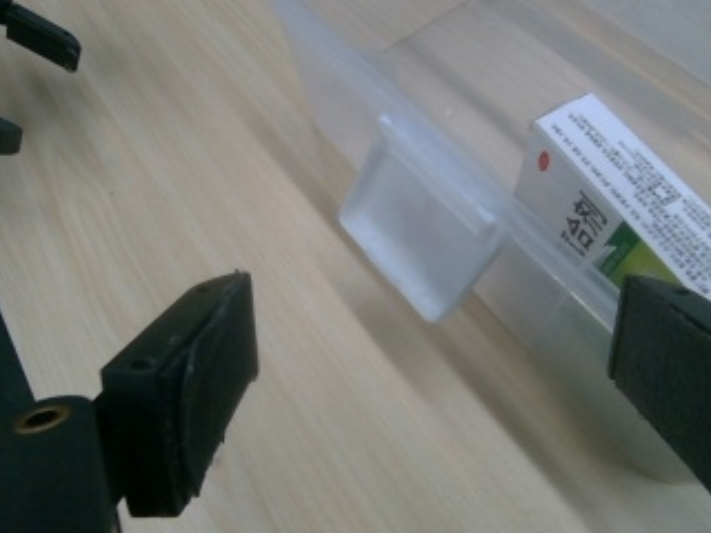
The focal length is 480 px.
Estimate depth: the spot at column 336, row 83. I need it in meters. approx. 0.248 meters
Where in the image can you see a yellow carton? not in frame
